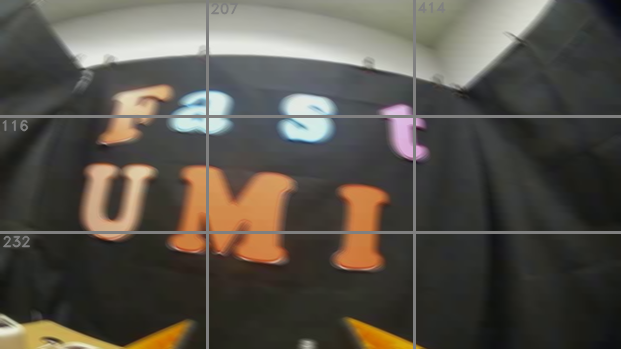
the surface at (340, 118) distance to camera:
41in
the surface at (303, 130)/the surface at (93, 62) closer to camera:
the surface at (303, 130)
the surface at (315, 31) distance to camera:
68in
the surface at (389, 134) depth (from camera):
41in
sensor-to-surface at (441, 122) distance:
43in
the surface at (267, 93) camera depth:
42in
